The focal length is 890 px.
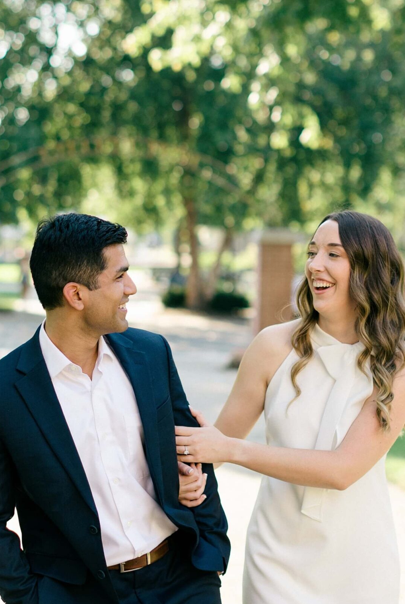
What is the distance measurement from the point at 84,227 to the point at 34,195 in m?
27.0

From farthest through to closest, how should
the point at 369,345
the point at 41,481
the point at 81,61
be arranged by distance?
the point at 81,61, the point at 369,345, the point at 41,481

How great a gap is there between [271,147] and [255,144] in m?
0.55

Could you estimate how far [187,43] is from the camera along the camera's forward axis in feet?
45.1

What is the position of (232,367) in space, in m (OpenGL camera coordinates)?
(0.66, -1.44, -19.89)

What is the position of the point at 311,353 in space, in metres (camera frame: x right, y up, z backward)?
(0.38, -0.18, -3.09)

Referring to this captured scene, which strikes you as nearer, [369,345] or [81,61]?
[369,345]

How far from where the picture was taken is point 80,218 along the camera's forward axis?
2.67 m

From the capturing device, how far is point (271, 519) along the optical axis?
9.96ft

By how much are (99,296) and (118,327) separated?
11 centimetres

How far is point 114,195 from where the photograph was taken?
3536 centimetres

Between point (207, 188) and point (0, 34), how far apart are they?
26.8ft

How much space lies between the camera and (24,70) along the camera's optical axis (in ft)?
92.6

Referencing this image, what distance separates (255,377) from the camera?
3.17 m

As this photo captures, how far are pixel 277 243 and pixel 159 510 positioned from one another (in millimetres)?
15280

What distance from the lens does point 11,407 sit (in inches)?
101

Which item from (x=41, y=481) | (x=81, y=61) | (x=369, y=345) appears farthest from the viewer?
(x=81, y=61)

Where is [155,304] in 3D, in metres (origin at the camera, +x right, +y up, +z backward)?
(-2.01, -0.10, -38.56)

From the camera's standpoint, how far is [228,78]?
1349 cm

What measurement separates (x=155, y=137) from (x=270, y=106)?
1479 cm

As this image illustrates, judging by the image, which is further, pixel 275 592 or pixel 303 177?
pixel 303 177

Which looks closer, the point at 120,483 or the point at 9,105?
the point at 120,483

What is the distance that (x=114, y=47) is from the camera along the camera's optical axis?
27.6 m
